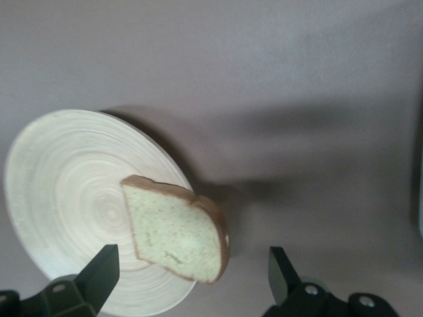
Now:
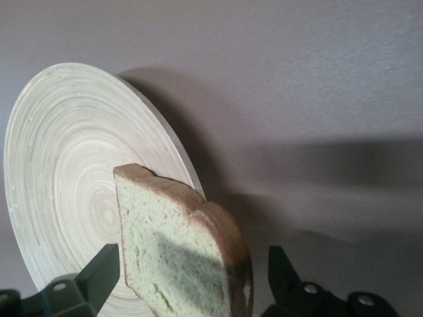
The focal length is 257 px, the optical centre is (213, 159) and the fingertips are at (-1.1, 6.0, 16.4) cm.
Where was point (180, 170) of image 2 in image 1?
[175, 177]
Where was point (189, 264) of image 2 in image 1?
[192, 232]
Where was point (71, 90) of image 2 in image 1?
[75, 126]
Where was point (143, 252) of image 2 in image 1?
[153, 233]
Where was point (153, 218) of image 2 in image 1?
[162, 210]
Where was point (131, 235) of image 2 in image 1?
[141, 223]
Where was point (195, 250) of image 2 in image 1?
[196, 223]
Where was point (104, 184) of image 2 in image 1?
[106, 191]
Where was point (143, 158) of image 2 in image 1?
[141, 171]
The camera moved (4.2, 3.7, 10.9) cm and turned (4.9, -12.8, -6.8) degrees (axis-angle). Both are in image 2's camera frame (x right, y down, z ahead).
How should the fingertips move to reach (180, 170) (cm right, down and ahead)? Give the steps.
Same point in image 1: (175, 177)
Lens distortion: small
Without the rotation = (175, 177) rotated by (-4.9, 12.8, 6.8) degrees = (229, 198)
Parallax in x = 229 − 180 = 49 px
Pixels from centre = 229 − 213 = 16 px
Depth = (focal length × move right − pixels from centre × move ahead) / parallax = (257 × 4.2 − 16 × 10.9) / 49 = (1079.4 − 174.4) / 49 = 905 / 49 = 18.5 cm
Right of the camera = (x − centre x) × depth / focal length = (180 − 213) × 18.5 / 257 = -2.4 cm
Down from the camera = (y − centre y) × depth / focal length = (170 − 159) × 18.5 / 257 = 0.8 cm
Offset = (right, down, depth) − fingertips = (-2.4, 0.8, 18.5) − (-1.1, 6.0, 16.4) = (-1.3, -5.2, 2.1) cm
If I closed now, would that point be between the fingertips? no
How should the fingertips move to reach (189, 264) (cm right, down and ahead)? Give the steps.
Same point in image 1: (192, 232)
Lens distortion: small
Without the rotation = (192, 232) rotated by (-4.9, 12.8, 6.8) degrees = (240, 257)
Parallax in x = 240 − 189 = 51 px
Pixels from centre = 240 − 213 = 27 px
Depth = (focal length × move right − pixels from centre × move ahead) / parallax = (257 × 4.2 − 27 × 10.9) / 51 = (1079.4 − 294.3) / 51 = 785.1 / 51 = 15.4 cm
Right of the camera = (x − centre x) × depth / focal length = (189 − 213) × 15.4 / 257 = -1.4 cm
Down from the camera = (y − centre y) × depth / focal length = (264 − 159) × 15.4 / 257 = 6.3 cm
Offset = (right, down, depth) − fingertips = (-1.4, 6.3, 15.4) − (-1.1, 6.0, 16.4) = (-0.3, 0.3, -1.0) cm
If I closed now, would that point be between the fingertips? yes
